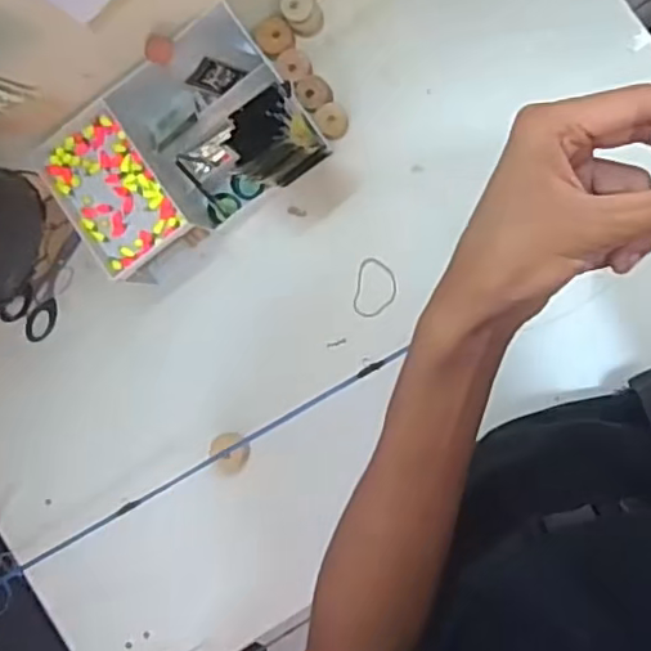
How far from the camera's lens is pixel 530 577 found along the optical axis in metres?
0.414

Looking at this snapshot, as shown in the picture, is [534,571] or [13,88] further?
[13,88]

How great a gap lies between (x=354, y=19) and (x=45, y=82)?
294 millimetres

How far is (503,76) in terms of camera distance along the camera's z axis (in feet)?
2.387

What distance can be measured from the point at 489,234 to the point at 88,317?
56.8cm

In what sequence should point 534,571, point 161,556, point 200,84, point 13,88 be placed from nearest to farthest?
point 534,571 < point 13,88 < point 200,84 < point 161,556

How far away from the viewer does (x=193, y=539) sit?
775 millimetres

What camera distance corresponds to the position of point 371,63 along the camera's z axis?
0.734 meters

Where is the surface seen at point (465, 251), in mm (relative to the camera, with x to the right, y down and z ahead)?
(62, -33, 337)

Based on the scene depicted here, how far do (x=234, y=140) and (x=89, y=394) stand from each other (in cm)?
31.7

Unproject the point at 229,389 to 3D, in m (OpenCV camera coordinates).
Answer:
(-0.097, 0.065, 0.782)

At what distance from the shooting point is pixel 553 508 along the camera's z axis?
0.480 metres

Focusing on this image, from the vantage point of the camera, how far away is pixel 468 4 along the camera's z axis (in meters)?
0.723

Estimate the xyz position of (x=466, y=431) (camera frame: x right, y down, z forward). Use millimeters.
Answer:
(71, 53, 382)

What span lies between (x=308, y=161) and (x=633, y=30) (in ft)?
1.085

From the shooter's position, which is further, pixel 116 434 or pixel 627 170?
pixel 116 434

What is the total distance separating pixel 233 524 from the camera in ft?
2.535

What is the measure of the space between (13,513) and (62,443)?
0.089 metres

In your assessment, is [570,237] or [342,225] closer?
[570,237]

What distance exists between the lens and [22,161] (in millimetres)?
692

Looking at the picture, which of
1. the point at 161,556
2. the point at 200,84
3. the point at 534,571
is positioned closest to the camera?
the point at 534,571

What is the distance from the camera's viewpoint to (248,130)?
25.94 inches

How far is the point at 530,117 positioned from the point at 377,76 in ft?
1.439
